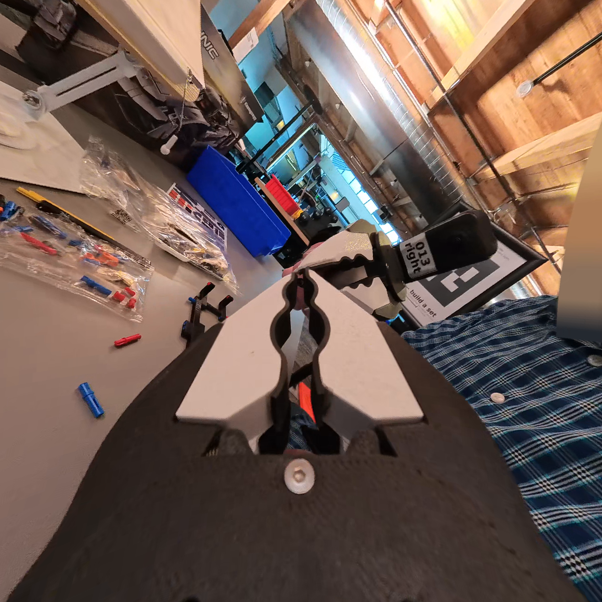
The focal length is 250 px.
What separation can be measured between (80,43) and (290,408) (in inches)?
25.00

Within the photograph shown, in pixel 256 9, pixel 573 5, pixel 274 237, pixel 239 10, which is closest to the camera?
pixel 274 237

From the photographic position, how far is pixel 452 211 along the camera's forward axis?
2.239 ft

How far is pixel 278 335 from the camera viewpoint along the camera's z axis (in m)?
0.098

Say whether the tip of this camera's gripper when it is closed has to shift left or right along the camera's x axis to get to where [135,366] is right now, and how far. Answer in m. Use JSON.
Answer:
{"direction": "left", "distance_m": 0.136}

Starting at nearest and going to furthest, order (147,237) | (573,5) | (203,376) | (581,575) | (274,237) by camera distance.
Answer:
(203,376)
(581,575)
(147,237)
(274,237)
(573,5)

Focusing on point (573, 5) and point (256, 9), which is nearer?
point (573, 5)

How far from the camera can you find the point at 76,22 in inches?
13.94

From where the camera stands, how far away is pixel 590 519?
0.142 metres

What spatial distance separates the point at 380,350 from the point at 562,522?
0.583 ft

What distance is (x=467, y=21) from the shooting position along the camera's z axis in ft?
8.790

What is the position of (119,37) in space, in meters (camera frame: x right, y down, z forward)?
(-0.163, -0.237, 0.227)

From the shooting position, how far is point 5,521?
0.111 m

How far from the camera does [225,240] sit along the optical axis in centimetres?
58.8

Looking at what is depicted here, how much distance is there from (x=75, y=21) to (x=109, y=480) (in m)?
0.592

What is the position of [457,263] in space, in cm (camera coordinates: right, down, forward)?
(14.1, -3.4, 22.7)

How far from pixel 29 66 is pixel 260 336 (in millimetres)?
610

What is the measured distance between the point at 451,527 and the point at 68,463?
0.615 ft

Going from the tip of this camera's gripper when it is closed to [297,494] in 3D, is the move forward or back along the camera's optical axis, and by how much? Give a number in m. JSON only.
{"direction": "back", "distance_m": 0.104}

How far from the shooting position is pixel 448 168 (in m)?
3.418

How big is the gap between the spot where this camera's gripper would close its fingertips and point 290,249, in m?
2.090

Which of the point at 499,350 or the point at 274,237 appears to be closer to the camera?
the point at 499,350

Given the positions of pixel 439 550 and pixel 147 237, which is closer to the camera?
pixel 439 550

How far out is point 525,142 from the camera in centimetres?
307.3

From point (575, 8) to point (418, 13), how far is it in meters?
1.712

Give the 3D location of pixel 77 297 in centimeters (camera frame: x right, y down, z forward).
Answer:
(-18.1, -0.3, 20.4)

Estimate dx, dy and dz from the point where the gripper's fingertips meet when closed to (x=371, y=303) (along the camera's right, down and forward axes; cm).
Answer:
(5.3, 1.7, 4.0)
